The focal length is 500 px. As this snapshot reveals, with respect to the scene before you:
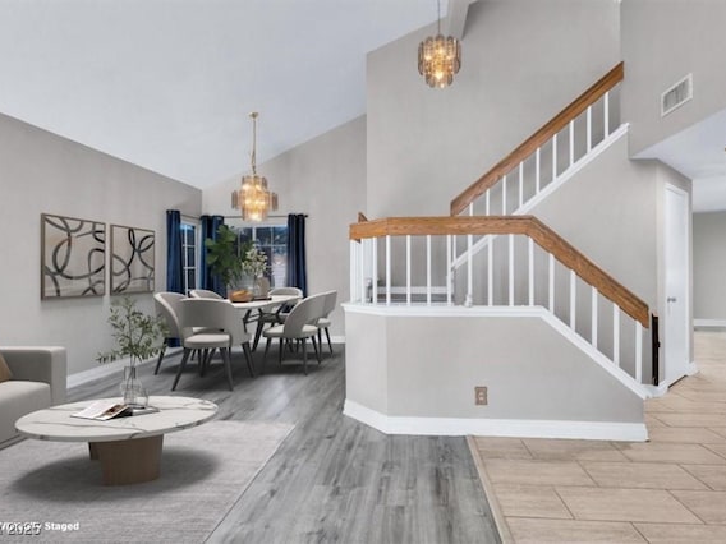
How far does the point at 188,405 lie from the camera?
3.05 meters

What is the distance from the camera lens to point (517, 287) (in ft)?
16.0

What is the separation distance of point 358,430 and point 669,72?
3.57 meters

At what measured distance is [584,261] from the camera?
3.48 m

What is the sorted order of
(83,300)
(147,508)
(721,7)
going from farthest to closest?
(83,300) > (721,7) > (147,508)

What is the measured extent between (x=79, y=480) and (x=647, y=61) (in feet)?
16.5

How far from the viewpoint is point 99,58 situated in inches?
165

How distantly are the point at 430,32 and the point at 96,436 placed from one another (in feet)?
17.6

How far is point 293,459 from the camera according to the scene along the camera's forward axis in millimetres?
3168

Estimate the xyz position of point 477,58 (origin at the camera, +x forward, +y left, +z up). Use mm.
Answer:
(5731, -1310, 2448)

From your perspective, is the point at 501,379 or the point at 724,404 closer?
the point at 501,379

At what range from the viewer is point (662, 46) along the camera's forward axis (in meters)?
3.84

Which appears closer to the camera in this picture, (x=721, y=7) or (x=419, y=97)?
(x=721, y=7)

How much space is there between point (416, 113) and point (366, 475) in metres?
4.27

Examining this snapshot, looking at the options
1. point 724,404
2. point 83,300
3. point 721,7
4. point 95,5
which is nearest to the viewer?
point 721,7

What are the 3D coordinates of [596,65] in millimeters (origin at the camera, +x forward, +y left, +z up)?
(5518, -2587, 2289)

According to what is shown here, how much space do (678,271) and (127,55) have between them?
18.5ft

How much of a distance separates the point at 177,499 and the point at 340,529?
0.89 metres

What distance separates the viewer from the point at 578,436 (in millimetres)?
3469

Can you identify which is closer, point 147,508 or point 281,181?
point 147,508

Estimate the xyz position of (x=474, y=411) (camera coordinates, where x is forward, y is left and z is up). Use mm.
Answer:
(3569, -798, -996)

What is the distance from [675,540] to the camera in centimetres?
215

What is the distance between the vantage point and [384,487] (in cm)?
273
